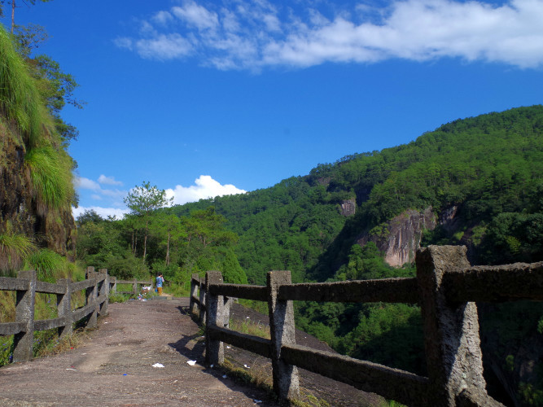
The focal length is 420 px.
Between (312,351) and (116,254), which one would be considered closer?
(312,351)

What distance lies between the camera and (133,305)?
1475 centimetres

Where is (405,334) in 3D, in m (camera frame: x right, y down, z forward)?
(18.15, 17.67, 57.29)

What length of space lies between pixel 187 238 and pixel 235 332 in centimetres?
4697

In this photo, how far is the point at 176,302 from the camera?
17122mm

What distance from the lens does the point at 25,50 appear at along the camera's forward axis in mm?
15256

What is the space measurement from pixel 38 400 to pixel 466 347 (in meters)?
3.31

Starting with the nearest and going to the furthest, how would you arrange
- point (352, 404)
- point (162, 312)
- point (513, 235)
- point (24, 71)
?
point (352, 404)
point (24, 71)
point (162, 312)
point (513, 235)

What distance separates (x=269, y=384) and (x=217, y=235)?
54.2 meters

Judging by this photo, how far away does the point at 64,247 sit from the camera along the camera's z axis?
39.0 feet

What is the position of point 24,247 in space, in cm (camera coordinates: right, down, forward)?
(-451, 81, 766)

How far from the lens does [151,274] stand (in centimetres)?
3550

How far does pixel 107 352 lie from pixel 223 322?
6.72ft

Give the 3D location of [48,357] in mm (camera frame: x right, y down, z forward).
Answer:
(-3136, 2167, 5906)

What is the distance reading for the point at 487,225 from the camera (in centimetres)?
7535

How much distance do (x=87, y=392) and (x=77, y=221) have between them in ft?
176

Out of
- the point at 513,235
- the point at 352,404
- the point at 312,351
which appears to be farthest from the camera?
the point at 513,235

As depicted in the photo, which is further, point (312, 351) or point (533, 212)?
point (533, 212)

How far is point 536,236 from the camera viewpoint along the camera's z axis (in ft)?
163

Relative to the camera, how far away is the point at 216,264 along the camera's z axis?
1637 inches

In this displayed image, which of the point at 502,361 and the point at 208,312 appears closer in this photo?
the point at 208,312

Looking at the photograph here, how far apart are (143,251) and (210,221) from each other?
19473mm

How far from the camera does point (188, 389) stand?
4243 millimetres
